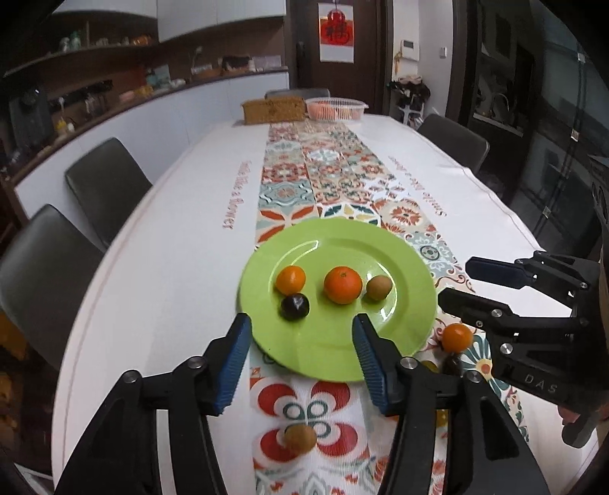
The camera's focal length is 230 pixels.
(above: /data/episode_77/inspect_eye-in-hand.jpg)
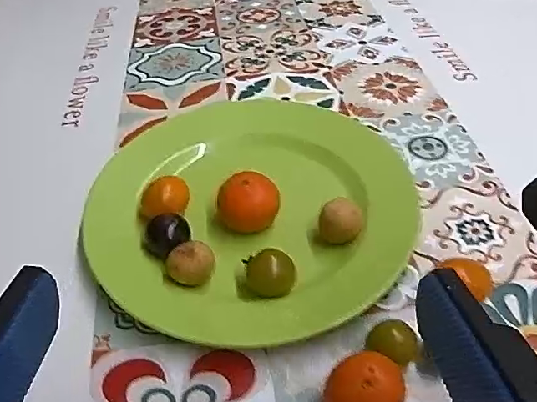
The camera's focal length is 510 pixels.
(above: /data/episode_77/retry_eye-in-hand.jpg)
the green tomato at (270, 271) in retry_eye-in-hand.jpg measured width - 2.9 cm
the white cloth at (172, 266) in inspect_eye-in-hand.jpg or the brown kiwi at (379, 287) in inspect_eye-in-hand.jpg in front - the brown kiwi
